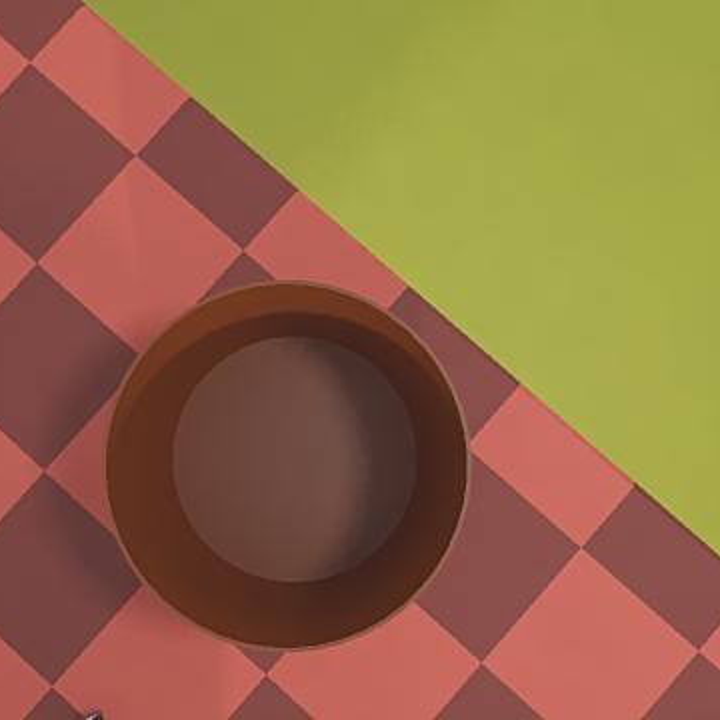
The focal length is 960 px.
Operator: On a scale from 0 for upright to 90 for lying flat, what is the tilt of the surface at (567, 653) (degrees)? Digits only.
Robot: 90
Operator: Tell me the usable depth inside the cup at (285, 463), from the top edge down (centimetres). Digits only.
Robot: 6.3
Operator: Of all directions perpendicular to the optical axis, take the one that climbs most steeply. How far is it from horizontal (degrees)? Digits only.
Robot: 5
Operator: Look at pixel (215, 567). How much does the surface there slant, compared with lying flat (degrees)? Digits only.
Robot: 77
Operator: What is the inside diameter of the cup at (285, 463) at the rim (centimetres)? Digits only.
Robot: 9.0
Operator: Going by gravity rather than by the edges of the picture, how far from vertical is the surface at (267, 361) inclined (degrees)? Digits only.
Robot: 90
